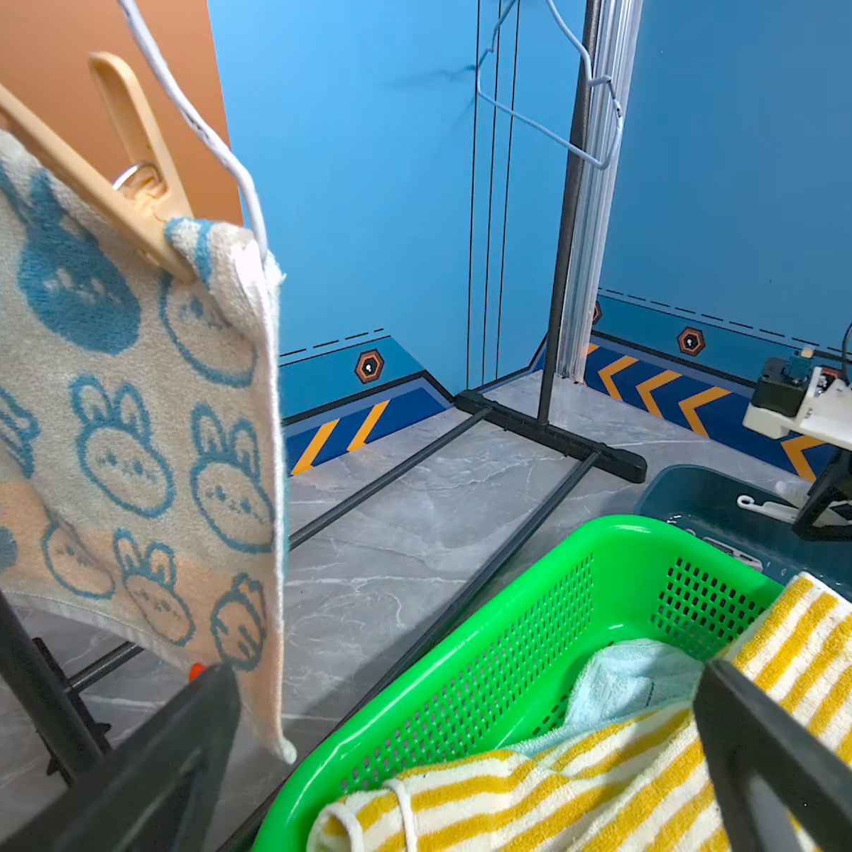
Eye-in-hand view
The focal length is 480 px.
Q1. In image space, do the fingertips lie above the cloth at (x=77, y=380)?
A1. no

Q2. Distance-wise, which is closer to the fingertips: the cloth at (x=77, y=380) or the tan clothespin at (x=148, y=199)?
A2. tan clothespin

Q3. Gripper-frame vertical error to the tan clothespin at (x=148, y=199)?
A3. up: 7.9 cm

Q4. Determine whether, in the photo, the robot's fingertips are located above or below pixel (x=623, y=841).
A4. above

